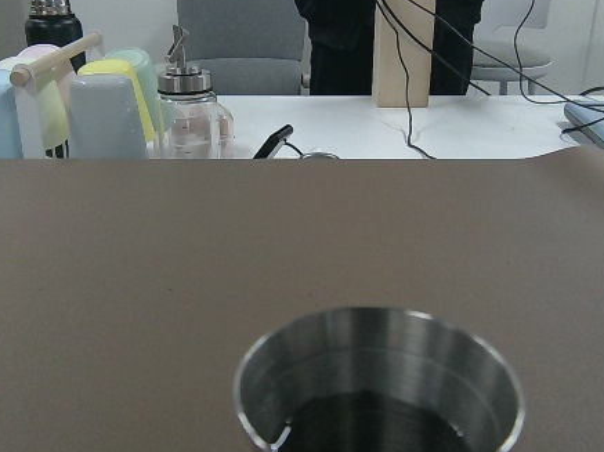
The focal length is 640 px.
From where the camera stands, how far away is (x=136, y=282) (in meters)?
0.371

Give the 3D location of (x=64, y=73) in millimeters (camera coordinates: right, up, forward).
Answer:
(-246, 158, 667)

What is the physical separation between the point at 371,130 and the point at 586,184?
53.9cm

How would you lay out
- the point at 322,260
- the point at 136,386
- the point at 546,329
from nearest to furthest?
the point at 136,386
the point at 546,329
the point at 322,260

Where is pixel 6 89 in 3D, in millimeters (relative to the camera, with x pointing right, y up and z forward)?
(-268, 124, 585)

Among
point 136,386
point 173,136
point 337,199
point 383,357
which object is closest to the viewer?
point 383,357

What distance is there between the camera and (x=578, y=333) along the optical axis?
1.066 ft

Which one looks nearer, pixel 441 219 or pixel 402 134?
pixel 441 219

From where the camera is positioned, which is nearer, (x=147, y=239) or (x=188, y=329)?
(x=188, y=329)

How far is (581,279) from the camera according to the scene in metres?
0.374

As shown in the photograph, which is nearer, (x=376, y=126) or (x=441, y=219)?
(x=441, y=219)

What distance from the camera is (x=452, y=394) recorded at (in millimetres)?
125

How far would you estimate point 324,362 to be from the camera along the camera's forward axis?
5.12 inches

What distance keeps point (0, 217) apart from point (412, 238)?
0.285m

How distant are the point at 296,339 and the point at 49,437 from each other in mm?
177

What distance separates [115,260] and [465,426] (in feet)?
1.013

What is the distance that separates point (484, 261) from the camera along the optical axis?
39.4 centimetres

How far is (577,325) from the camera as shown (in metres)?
0.331

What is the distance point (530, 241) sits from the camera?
1.376ft

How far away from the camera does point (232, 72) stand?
221.0 cm

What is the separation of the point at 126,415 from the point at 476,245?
0.244 m

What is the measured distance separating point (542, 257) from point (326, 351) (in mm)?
306

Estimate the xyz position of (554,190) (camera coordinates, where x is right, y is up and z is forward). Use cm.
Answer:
(19.9, 2.8, 50.1)
